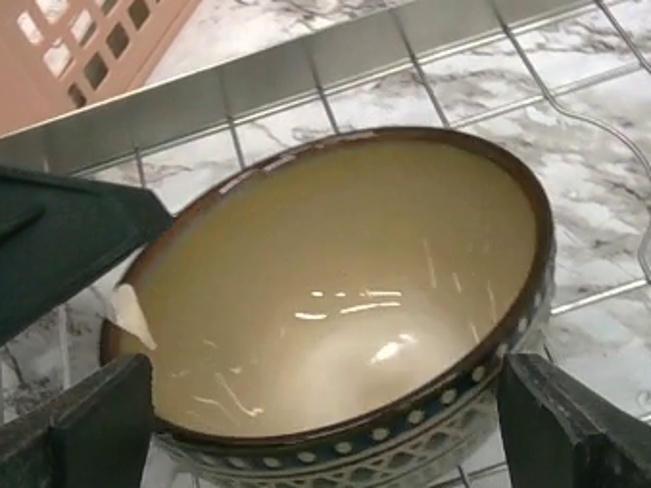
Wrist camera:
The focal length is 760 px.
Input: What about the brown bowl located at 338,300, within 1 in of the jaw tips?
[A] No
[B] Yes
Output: A
